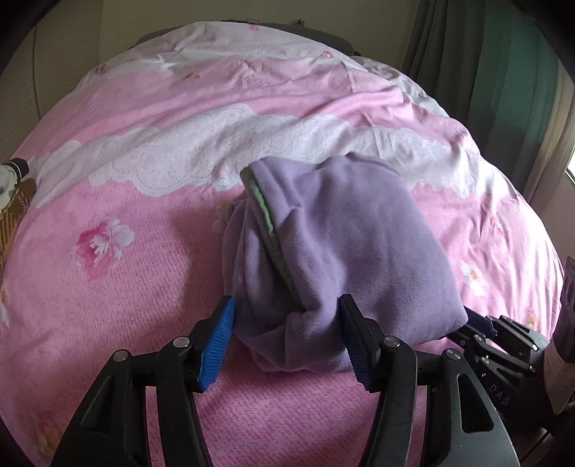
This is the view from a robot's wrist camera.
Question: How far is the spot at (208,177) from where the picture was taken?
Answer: 9.0 inches

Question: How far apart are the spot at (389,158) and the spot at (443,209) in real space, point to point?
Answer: 4.5 inches

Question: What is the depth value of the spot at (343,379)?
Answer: 5.0 inches

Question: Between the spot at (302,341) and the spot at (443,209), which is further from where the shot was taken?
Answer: The spot at (443,209)

